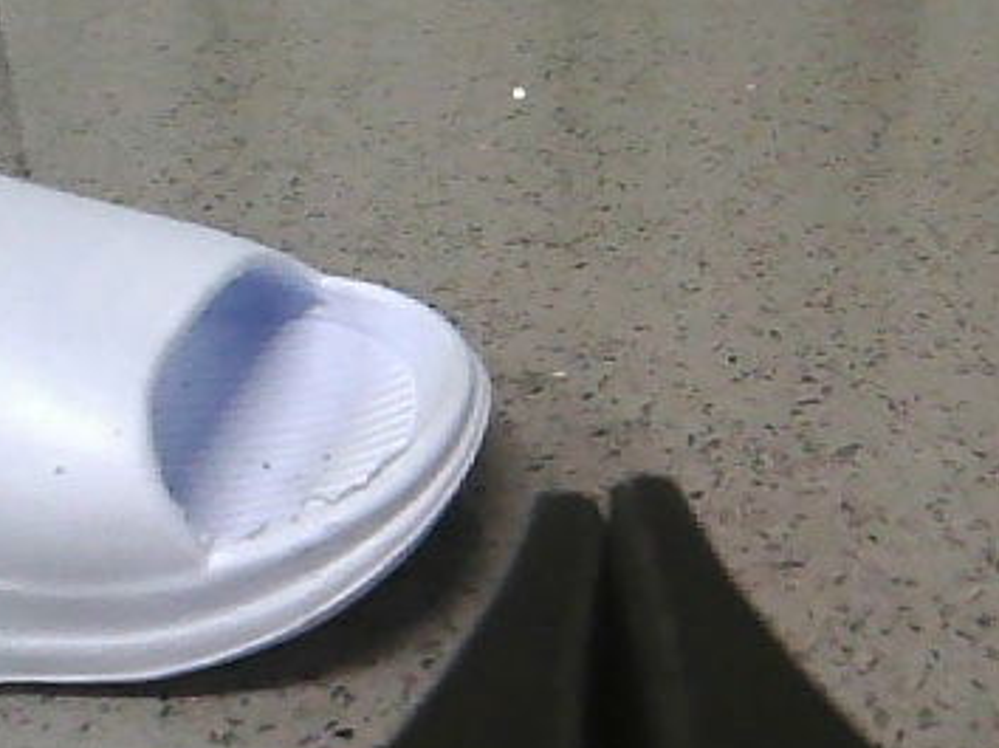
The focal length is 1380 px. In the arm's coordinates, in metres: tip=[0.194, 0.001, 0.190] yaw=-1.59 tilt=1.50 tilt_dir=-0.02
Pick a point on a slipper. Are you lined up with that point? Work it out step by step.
Slipper: at (29, 433)
Where the gripper would land, going straight down: below the picture
Gap right in the picture ≈ -0.087 m
Gap up in the picture ≈ 0.080 m
Picture right, in the arm's axes = (cos(yaw), sin(yaw)) = (cos(-1.59), sin(-1.59)) = (-0.019, -1.000)
Picture up, in the arm's axes = (-sin(yaw), cos(yaw)) = (1.000, -0.019)
Move = gap right * picture right + gap up * picture up = -0.087 * (-0.019, -1.000) + 0.080 * (1.000, -0.019) = (0.082, 0.085) m
New position = tip + move = (0.194, 0.001) + (0.082, 0.085) = (0.276, 0.086) m
Length of the move = sqrt(0.082^2 + 0.085^2) = 0.118 m
Lined up (within 0.02 m)? 0.118 >= 0.02, so no
